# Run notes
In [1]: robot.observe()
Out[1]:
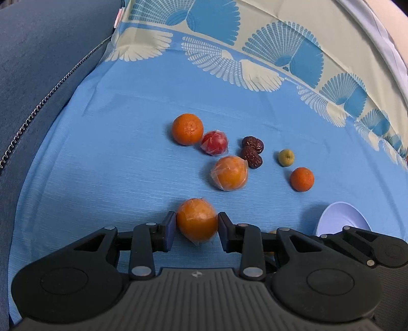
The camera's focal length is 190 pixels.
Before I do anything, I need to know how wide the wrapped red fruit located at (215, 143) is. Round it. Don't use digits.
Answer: three centimetres
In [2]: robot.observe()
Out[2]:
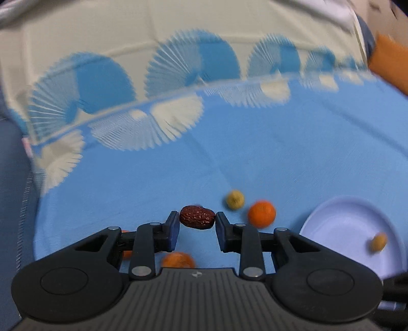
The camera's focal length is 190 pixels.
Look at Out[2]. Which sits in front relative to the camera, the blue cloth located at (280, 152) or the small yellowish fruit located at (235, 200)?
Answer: the small yellowish fruit
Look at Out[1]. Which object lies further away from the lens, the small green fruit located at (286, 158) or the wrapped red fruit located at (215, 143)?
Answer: the small green fruit
